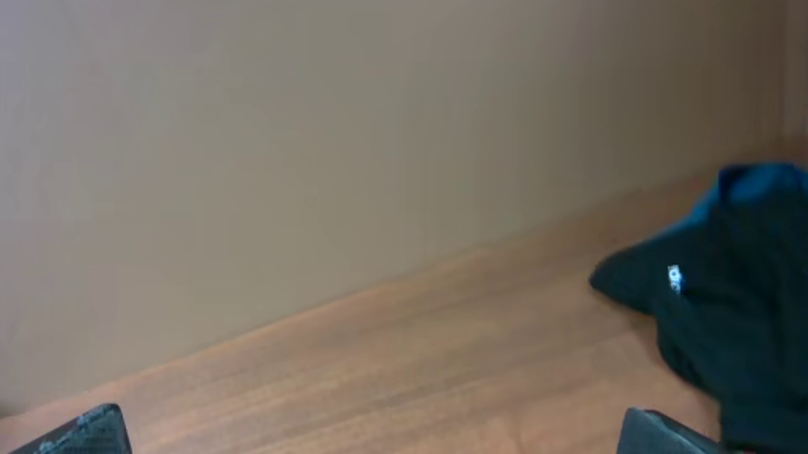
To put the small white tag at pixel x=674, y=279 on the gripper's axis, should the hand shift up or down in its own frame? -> down
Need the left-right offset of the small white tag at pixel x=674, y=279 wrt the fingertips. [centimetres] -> right by 22.5 centimetres
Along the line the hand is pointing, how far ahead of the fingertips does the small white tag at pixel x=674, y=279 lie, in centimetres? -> 28.2 centimetres
